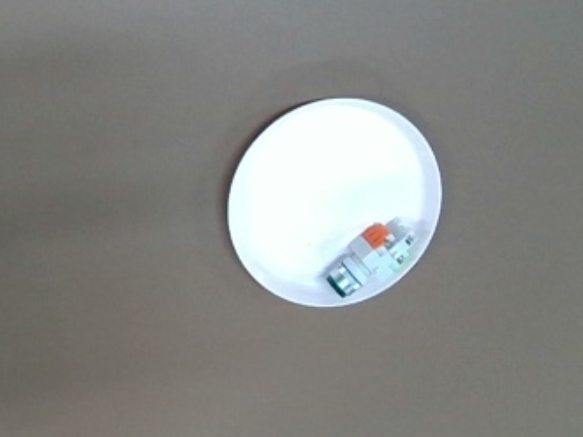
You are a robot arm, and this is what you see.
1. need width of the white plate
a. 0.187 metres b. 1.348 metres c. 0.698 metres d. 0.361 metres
a
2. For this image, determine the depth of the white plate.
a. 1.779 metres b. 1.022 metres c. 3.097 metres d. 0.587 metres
d
